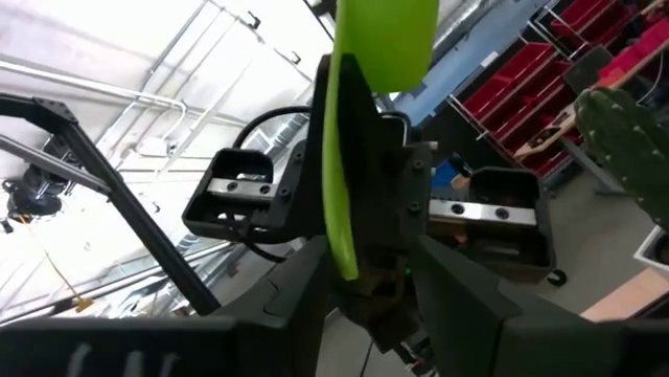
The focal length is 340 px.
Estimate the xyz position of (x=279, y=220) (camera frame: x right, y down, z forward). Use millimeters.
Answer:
(-26, 13, 161)

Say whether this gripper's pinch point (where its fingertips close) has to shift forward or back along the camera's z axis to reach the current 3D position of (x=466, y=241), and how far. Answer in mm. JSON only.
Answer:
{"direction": "forward", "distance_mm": 62}

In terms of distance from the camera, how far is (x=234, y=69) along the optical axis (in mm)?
3151

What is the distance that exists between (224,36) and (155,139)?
117.9cm

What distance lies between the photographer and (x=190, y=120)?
3.301 m

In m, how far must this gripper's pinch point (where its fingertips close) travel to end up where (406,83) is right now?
0.067

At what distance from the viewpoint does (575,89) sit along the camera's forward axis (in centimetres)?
313.8

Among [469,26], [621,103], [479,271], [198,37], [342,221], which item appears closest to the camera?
[479,271]

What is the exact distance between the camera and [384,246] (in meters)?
0.152

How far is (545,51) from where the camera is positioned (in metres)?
3.756

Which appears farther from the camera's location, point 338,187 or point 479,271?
point 338,187

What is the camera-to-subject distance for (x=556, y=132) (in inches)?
110.06

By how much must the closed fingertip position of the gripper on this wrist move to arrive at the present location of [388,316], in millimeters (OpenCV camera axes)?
(27, 70, 131)

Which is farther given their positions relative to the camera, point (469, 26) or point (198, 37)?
point (469, 26)

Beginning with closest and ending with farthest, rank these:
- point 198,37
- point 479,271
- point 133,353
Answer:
1. point 133,353
2. point 479,271
3. point 198,37

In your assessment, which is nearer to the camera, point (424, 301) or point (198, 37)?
point (424, 301)

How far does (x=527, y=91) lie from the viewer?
12.385 feet

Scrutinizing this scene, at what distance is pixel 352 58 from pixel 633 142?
16.55 inches

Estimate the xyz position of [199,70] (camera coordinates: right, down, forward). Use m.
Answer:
(-1.157, -1.029, 2.869)

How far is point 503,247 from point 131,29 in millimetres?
2680

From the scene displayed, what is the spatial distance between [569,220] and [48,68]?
4.228 m

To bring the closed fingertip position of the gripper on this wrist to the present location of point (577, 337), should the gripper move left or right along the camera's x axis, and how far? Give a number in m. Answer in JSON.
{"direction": "right", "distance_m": 0.020}

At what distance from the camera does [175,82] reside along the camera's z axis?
9.172ft

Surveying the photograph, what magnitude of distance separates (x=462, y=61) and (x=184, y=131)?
11.752ft

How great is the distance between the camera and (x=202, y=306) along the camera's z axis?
0.637m

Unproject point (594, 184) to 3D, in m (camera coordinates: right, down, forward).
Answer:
(2.604, -0.072, 3.381)

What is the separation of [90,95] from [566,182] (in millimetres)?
4647
